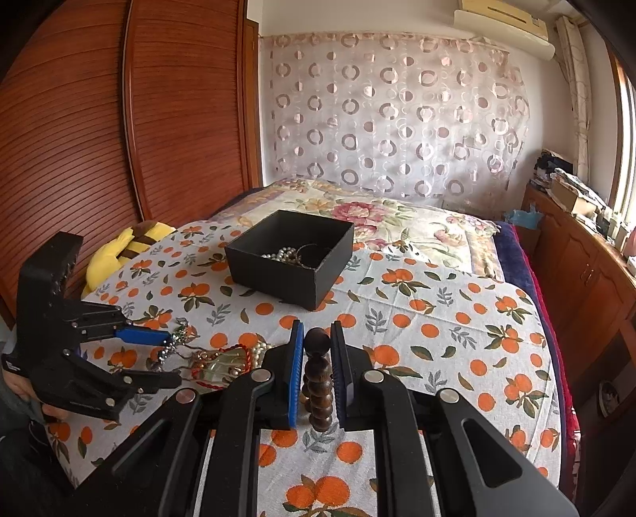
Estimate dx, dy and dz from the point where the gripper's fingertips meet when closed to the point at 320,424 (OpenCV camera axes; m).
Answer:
(0.002, 0.068, 0.011)

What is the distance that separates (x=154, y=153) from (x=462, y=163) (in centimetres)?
205.0

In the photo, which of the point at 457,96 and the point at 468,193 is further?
the point at 468,193

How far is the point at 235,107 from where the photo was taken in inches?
42.46

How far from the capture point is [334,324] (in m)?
0.12

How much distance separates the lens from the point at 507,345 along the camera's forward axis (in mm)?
211

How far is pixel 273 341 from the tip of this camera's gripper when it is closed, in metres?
0.12

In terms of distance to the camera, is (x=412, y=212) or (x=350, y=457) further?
(x=412, y=212)

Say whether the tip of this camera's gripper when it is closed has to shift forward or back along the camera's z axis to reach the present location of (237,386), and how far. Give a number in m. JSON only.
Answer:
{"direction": "back", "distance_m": 0.059}

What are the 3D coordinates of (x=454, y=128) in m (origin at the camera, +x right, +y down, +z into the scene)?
(1.081, -1.101, 1.471)

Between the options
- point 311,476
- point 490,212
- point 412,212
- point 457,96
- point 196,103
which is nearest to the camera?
point 311,476

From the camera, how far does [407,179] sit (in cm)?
187.6

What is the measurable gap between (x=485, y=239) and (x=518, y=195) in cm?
110.4

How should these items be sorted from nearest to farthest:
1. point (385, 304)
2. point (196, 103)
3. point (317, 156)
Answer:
point (385, 304) < point (196, 103) < point (317, 156)

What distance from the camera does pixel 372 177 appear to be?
1981mm

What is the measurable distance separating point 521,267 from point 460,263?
1.063 ft

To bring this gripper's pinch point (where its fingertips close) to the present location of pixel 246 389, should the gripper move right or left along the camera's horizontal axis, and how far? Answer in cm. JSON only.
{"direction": "left", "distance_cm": 2.3}

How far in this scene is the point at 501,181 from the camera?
4.864ft

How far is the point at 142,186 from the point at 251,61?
1.75 m

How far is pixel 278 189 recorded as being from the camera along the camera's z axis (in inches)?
53.01

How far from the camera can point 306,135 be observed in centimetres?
198.1

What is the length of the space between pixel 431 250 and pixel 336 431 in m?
0.87

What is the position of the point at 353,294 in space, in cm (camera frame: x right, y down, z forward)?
(4.6, 3.2, 29.6)

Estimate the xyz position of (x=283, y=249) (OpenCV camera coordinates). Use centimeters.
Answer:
(-5.1, -2.9, 37.1)

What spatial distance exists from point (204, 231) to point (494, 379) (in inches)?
20.62

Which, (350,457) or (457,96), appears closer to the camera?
(350,457)

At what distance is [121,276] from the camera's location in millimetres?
330
